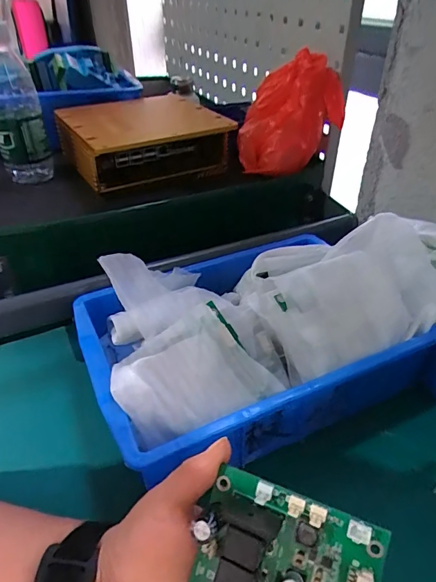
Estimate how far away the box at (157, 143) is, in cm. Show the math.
Opposite edges: (61, 150), (237, 126)
Physical span ≈ 23.9 cm
Apparent span = sqrt((237 - 61)^2 + (150 - 126)^2) = 178 px
Focal length ≈ 420 px
Distance from the camera = focal length * physical span / apparent span = 420 * 23.9 / 178 = 56.4 cm
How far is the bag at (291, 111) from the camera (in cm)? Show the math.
Opposite edges: (338, 74), (243, 171)
Physical span ≈ 16.8 cm
Apparent span = sqrt((338 - 243)^2 + (171 - 74)^2) = 136 px
Distance from the camera = focal length * physical span / apparent span = 420 * 16.8 / 136 = 51.9 cm
